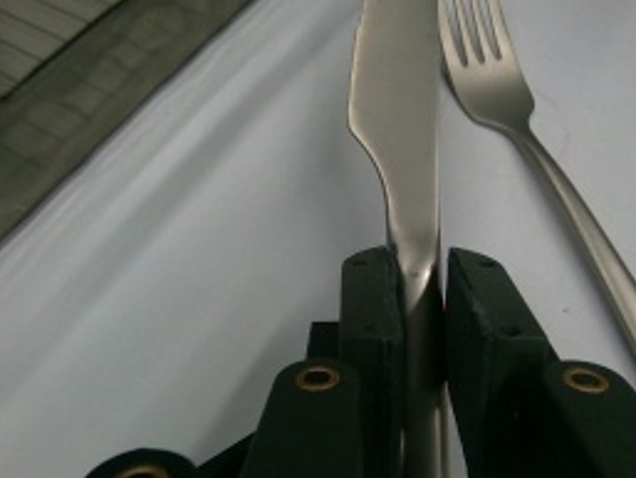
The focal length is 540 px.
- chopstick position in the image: No chopstick in this image
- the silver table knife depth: 10.1 centimetres
